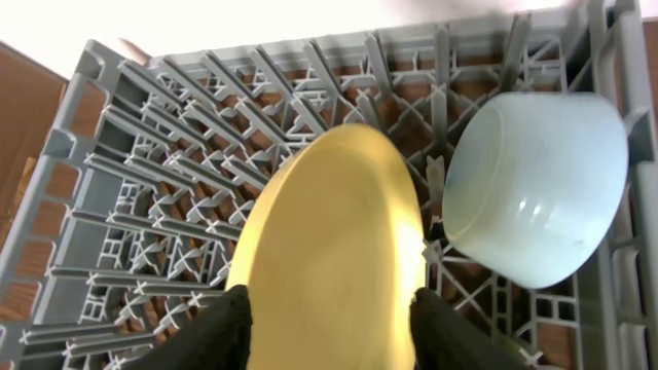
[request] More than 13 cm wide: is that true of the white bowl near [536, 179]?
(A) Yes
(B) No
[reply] (B) No
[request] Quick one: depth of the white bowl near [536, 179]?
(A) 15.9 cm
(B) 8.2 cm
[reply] (A) 15.9 cm
